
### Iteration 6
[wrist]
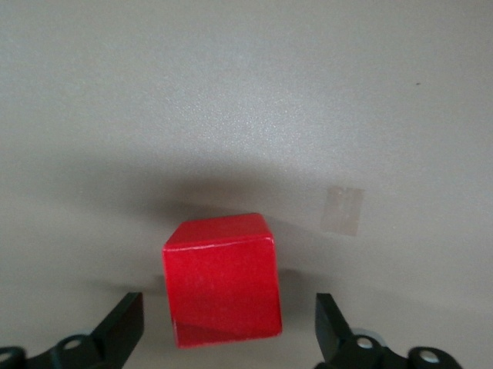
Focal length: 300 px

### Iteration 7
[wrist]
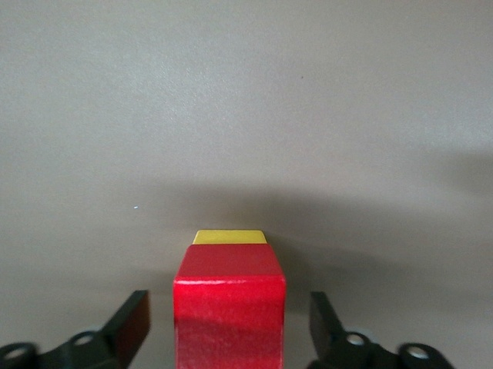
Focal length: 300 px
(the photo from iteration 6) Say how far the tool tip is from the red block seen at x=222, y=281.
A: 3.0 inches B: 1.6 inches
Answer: B
